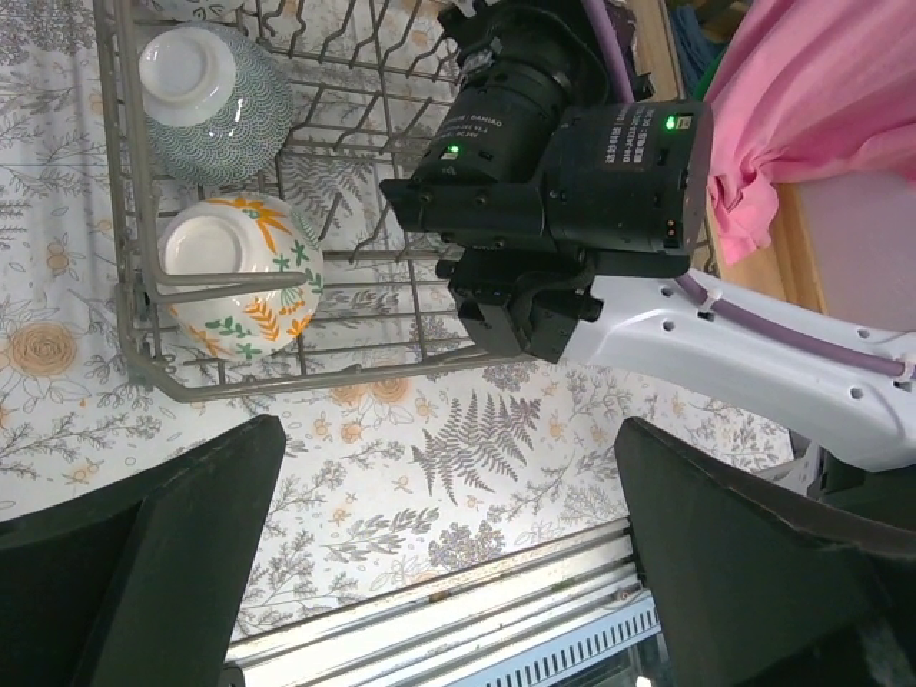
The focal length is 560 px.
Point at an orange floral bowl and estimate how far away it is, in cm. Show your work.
Location: (239, 232)
Edges: (232, 194), (257, 358)
Apparent size = √((257 - 232)² + (358 - 194)²) = 166 px
Physical size ≈ 11.0 cm
Distance = focal length × physical size / apparent size = 560 × 11.0 / 166 = 37.1 cm
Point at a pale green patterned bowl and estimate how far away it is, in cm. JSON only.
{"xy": [218, 96], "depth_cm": 36.0}
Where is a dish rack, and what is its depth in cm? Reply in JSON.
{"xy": [369, 67], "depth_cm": 55.9}
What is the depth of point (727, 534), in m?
0.088
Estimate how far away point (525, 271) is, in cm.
26.3
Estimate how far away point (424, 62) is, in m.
0.595
